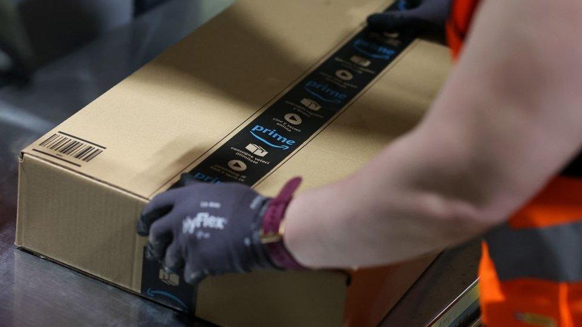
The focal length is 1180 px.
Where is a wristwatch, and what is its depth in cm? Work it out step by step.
Location: (278, 227)
Endpoints: (277, 267), (287, 182)
Size in the image = √((287 − 277)² + (267 − 182)²) = 86 px
Real size ≈ 7.6 cm
Distance = focal length × real size ÷ size in the image = 1180 × 7.6 ÷ 86 = 104.3 cm
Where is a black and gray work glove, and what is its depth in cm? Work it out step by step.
Location: (210, 229)
Endpoints: (138, 232), (285, 206)
Size in the image = √((285 − 138)² + (232 − 206)²) = 149 px
Real size ≈ 13.9 cm
Distance = focal length × real size ÷ size in the image = 1180 × 13.9 ÷ 149 = 110.1 cm
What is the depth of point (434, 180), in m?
0.907
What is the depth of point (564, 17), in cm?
86.5
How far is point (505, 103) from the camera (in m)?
0.874
